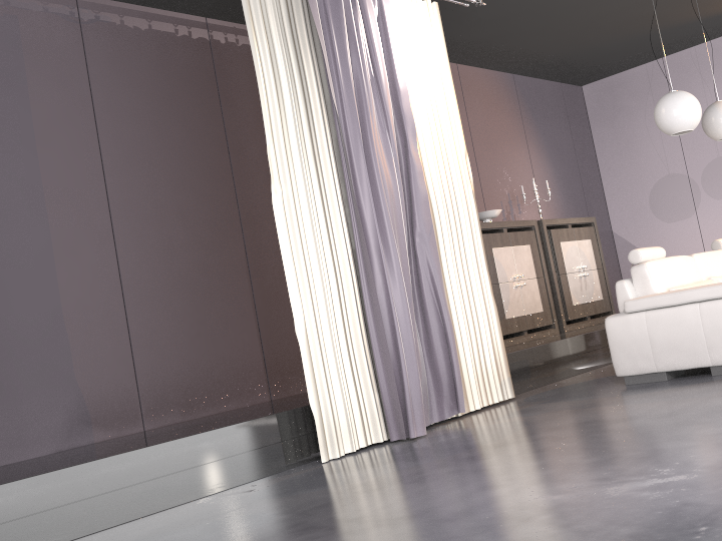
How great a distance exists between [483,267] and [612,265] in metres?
4.37

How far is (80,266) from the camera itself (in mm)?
5163

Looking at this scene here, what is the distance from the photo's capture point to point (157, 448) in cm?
416

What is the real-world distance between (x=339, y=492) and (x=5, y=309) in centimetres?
223

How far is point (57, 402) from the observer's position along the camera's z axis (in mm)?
4921

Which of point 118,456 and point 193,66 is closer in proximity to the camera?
point 118,456

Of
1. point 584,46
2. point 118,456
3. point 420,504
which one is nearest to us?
point 420,504

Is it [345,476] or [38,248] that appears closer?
[345,476]

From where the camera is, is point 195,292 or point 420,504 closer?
point 420,504

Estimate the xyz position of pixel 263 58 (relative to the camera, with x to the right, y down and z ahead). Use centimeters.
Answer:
(-54, -118, 491)

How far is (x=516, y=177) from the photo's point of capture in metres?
8.85

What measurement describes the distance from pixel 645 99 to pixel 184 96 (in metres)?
5.83

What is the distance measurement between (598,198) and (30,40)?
6.73 metres

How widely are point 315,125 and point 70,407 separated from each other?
2.09 m

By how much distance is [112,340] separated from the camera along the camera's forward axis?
523 cm

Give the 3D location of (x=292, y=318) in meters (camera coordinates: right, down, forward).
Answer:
(-0.48, 0.33, 6.29)

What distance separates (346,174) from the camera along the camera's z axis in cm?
505

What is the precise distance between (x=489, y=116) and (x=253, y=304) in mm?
3735

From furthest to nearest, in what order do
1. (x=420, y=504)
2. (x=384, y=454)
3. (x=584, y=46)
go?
(x=584, y=46) → (x=384, y=454) → (x=420, y=504)

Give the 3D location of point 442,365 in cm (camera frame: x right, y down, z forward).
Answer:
(49, 57, 537)

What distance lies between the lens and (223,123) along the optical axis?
6149 mm

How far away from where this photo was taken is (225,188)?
6057 mm

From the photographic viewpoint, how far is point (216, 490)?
4.35m
